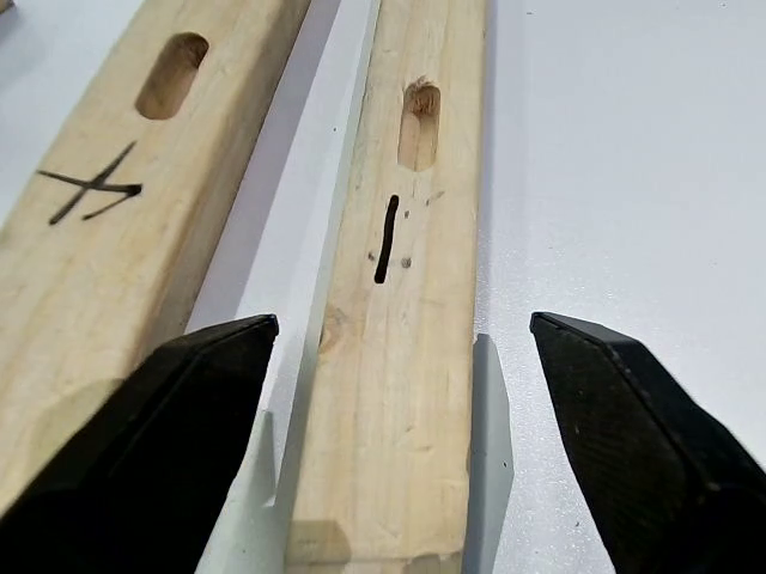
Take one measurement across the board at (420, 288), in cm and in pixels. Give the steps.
Actual size ≈ 3.9 cm
Endpoints: (330, 283), (473, 292)
Size in the image = √((473 − 330)² + (292 − 283)²) = 143 px
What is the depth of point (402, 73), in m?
0.116
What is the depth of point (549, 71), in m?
0.159
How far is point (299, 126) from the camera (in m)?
0.152
